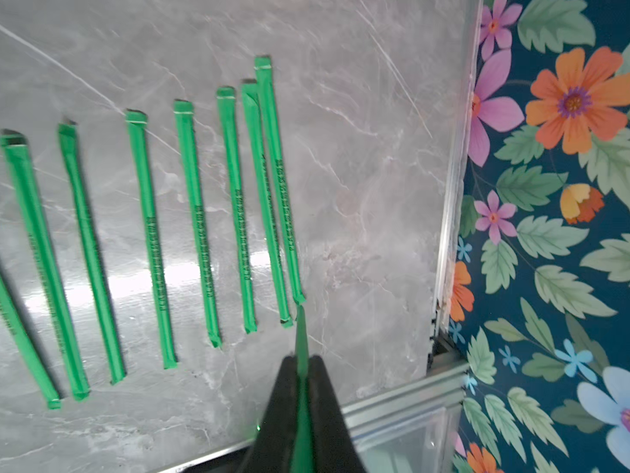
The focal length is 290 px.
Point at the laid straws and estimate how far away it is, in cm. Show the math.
Pixel: (154, 241)
Edge pixels: (135, 110), (172, 367)
Apparent span = sqrt((172 - 135)^2 + (367 - 110)^2) = 260 px
Physical span: about 23.4 cm
Distance from the camera = focal length * physical span / apparent span = 290 * 23.4 / 260 = 26.1 cm
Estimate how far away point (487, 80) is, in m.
0.349
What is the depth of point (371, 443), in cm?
41.5
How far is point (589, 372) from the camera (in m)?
0.287
